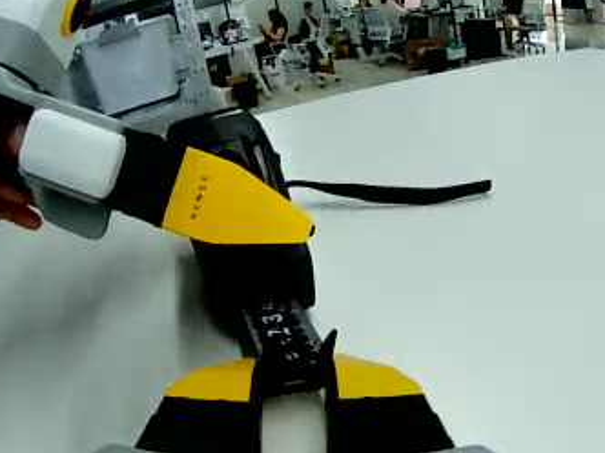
How far into the scene is point (556, 379), counting from the camera? Answer in inches.
=> About 4.2 inches.
Distance of the blade seen at (283, 326) relative to point (276, 48)? Answer in inches.
=> About 198.7 inches.
Find the distance between the blade seen at (283, 326) and the camera. Answer in inches.
=> About 5.3 inches.
Which one is less deep in the scene, point (432, 193) or point (192, 217)?
=> Point (192, 217).
Looking at this photo, is point (31, 131) farther from the camera than point (505, 308)? Answer yes or no.
=> No.
What is the direct line distance between point (556, 379) and point (505, 308)? Answer in inches.
=> About 1.7 inches.
